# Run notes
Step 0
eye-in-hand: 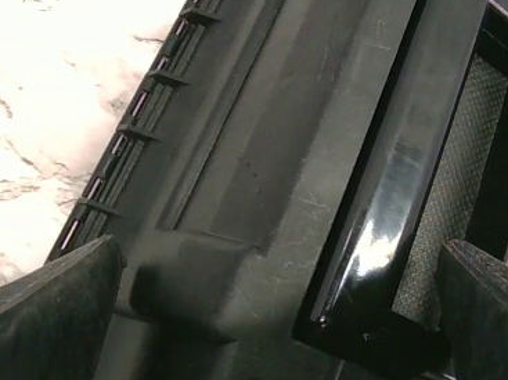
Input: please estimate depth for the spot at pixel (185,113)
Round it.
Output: approximately 0.18 meters
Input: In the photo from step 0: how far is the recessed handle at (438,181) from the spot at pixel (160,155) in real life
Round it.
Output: approximately 0.09 meters
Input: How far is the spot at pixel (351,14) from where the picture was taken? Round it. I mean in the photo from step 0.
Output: approximately 0.14 meters
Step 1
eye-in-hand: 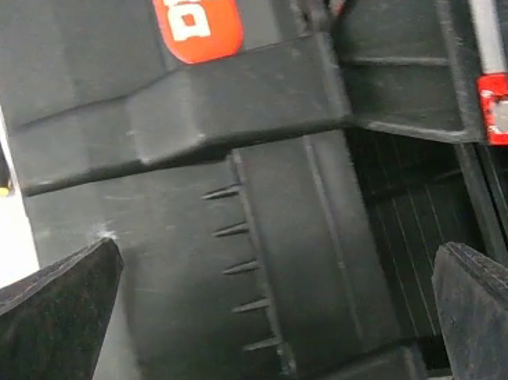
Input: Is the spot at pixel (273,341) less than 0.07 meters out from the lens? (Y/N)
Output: N
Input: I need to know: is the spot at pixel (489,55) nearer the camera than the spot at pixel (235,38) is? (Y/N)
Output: Y
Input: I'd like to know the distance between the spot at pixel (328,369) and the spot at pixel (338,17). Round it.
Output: approximately 0.11 meters
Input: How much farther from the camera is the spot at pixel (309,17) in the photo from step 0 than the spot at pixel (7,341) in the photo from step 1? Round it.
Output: 0.06 meters
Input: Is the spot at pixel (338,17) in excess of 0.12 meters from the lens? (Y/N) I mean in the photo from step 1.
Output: Y
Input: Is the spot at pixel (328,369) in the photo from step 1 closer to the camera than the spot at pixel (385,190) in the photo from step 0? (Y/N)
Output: N
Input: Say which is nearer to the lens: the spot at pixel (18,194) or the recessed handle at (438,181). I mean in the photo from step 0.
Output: the recessed handle at (438,181)
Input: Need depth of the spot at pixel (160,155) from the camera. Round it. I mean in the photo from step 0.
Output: approximately 0.18 meters
